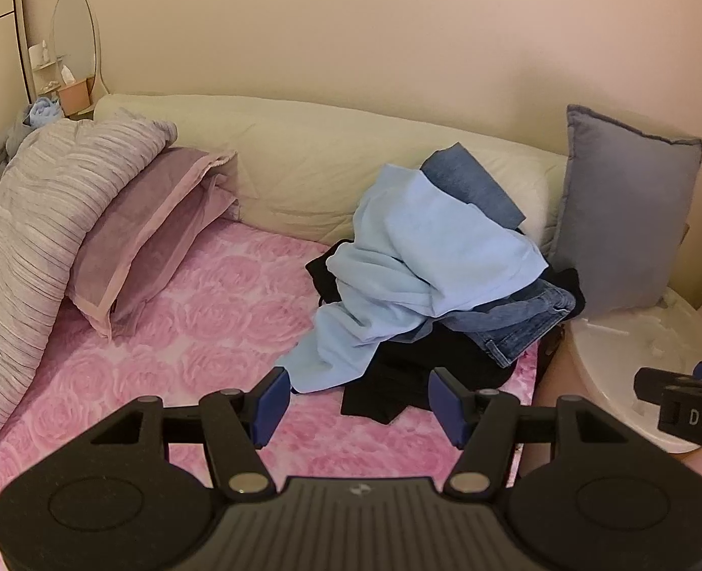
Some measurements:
how far is it the point at (470, 406) to the point at (100, 264)
Give it in metres.
Answer:
Around 0.733 meters.
Estimate the distance that separates the point at (525, 377) and the point at (351, 384). Give it in metres.
Answer:
Around 0.316 meters.
From where the camera stands, is the point at (351, 384) or the point at (470, 406) closer?
Answer:
The point at (470, 406).
is the point at (284, 301) closer than 1 meter to the camera
Answer:
Yes.
Given the point at (525, 377) and the point at (195, 179), return the one farther from the camera.
Answer:
The point at (195, 179).
So how far is the point at (125, 129) from the point at (284, 301) in metres?
Answer:
Around 0.516 meters.
Looking at this photo, what's the depth of the point at (125, 129) in metres?
Answer:
Around 0.659 meters.
Camera-to-point at (100, 264) range in metres?
Answer:
Around 0.614 meters.
